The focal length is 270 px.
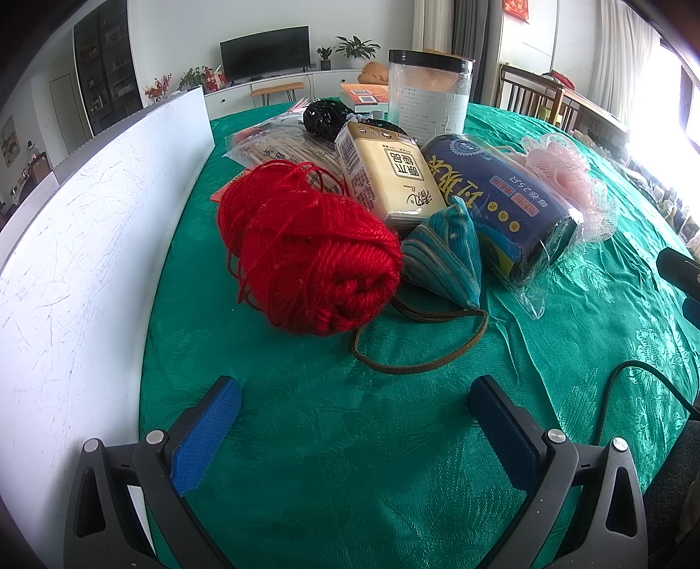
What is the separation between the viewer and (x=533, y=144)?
0.505ft

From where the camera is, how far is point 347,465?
0.097 meters

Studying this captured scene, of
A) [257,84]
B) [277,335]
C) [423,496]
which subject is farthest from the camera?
[257,84]

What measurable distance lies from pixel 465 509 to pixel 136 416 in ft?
0.545

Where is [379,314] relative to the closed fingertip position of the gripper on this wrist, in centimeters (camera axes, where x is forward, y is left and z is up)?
(1.1, -1.4, 2.8)

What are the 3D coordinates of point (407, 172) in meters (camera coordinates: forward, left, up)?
(0.149, -0.033, 0.078)

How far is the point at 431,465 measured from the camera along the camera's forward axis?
0.095 metres

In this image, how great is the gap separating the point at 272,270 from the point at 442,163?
0.459 ft

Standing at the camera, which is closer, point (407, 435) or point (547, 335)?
point (407, 435)

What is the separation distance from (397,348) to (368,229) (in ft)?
0.200

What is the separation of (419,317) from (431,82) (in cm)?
22.0

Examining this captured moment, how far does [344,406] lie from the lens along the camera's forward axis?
0.112 m

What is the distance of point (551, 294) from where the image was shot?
149 mm

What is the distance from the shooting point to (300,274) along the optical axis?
0.091 metres

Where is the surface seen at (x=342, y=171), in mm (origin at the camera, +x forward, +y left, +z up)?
(174, 8, 91)

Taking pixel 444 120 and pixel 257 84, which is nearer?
pixel 444 120

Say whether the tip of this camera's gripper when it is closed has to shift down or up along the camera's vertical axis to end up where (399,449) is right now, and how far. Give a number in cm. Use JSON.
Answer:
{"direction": "down", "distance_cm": 2.8}

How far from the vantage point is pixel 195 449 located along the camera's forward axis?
0.223ft

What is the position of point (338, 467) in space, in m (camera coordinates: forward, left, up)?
(0.096, 0.006, -0.068)

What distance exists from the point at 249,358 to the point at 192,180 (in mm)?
230

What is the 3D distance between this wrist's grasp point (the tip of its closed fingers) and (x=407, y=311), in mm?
41

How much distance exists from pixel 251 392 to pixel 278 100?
2.887 metres

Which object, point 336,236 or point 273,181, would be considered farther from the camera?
point 273,181

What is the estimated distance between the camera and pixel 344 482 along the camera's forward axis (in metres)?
0.092

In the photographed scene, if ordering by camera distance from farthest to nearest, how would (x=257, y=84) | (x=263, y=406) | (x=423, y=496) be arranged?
(x=257, y=84) > (x=263, y=406) > (x=423, y=496)

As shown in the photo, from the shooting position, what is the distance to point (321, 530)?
0.258ft

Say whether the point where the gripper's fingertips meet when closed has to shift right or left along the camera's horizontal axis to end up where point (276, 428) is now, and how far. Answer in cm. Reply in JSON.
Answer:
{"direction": "left", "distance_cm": 3.4}
